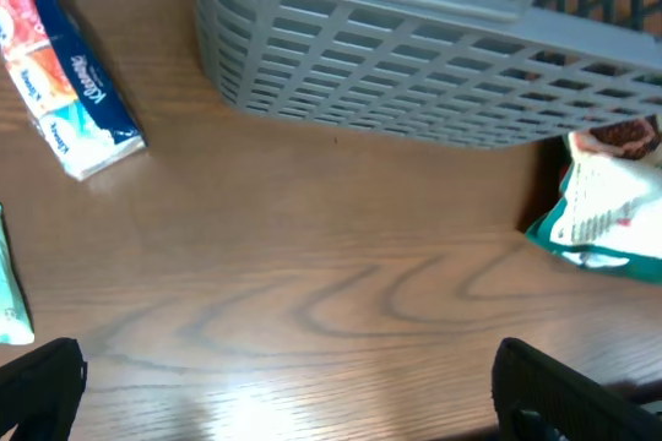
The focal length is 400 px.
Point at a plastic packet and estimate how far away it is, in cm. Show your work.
Pixel: (86, 124)
Opposite edges: (22, 96), (93, 54)
Span in the image = √((93 - 22)² + (96 - 54)²) = 82 px
True span ≈ 6.9 cm
Depth = focal length × true span / span in the image = 400 × 6.9 / 82 = 33.7 cm
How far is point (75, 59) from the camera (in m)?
0.340
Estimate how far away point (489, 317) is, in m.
0.469
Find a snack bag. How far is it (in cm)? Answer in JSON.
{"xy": [597, 230], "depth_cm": 43.3}
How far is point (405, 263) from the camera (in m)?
0.452
